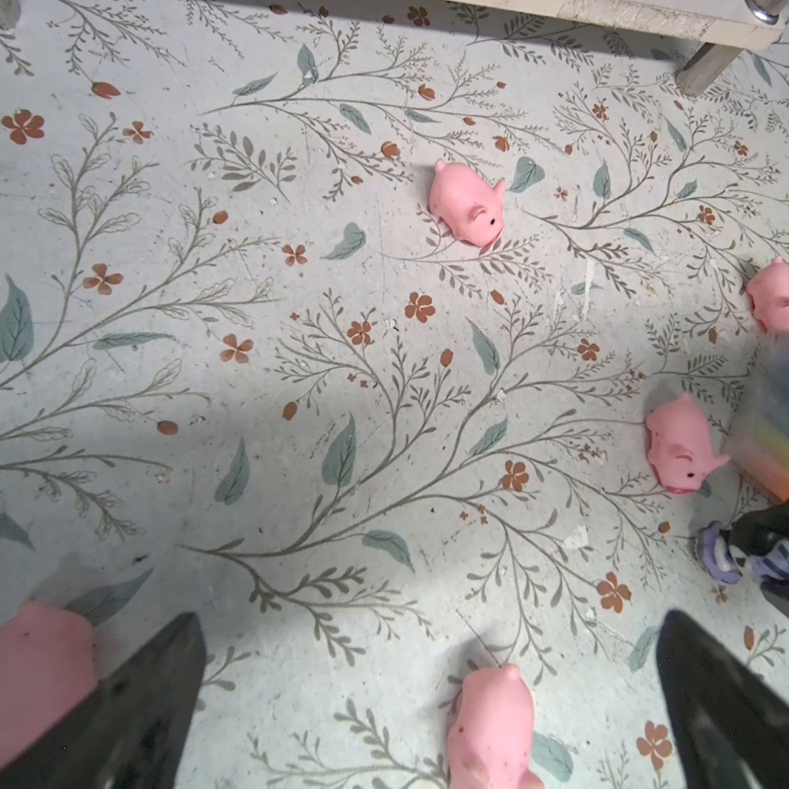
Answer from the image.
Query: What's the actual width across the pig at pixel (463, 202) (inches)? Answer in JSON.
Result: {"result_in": 1.6}
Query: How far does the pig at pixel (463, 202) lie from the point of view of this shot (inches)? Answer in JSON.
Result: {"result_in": 9.9}
